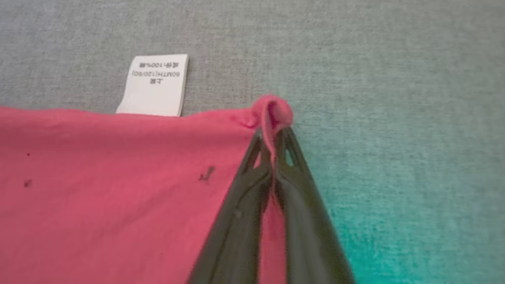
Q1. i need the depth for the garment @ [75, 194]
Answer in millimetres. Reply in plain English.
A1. Seen from the camera, the garment @ [75, 194] lies at a depth of 101 millimetres.

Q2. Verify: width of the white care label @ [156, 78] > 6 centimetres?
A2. no

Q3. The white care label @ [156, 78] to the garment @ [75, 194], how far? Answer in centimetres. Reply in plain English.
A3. Taking depth into account, the white care label @ [156, 78] and the garment @ [75, 194] are 5.6 centimetres apart.

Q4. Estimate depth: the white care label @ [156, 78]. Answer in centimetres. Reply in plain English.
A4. The white care label @ [156, 78] is at a depth of 11.8 centimetres.

